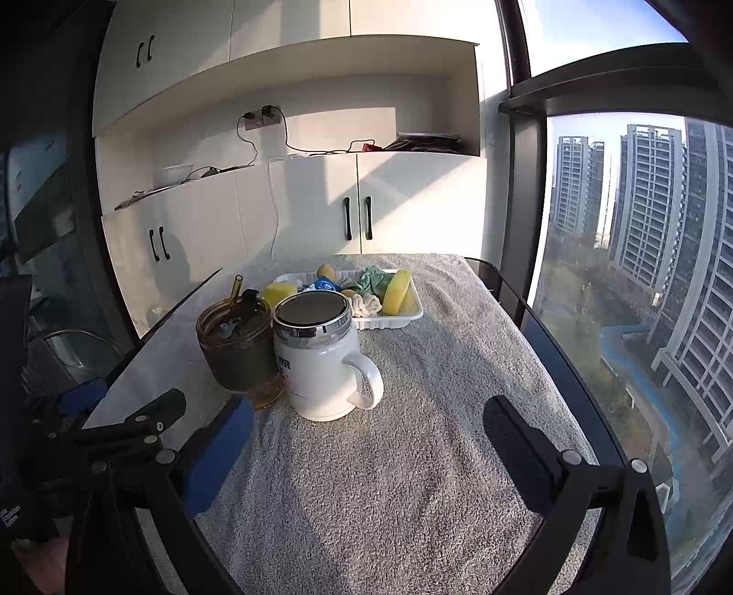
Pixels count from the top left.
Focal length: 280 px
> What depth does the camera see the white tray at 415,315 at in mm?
About 410 millimeters.
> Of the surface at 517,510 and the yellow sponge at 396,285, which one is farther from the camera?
The yellow sponge at 396,285.
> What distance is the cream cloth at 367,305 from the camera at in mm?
About 416 millimeters.
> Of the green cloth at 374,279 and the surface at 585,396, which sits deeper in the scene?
The green cloth at 374,279.
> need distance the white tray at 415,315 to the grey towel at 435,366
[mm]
About 87 millimeters.
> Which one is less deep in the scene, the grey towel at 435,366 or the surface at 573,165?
The grey towel at 435,366.
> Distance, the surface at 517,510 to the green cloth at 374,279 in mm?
About 404 millimeters.
